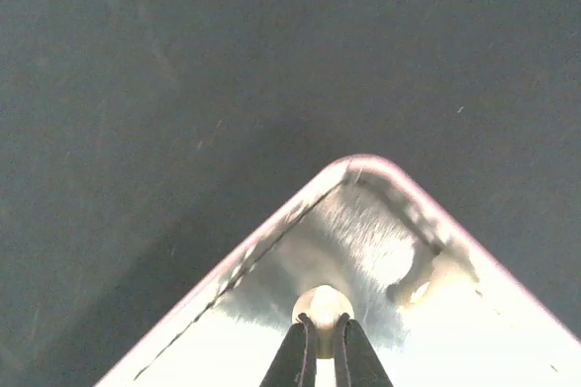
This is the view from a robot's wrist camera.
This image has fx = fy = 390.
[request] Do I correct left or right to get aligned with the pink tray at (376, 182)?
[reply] right
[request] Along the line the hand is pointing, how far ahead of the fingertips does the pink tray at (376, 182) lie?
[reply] 6cm
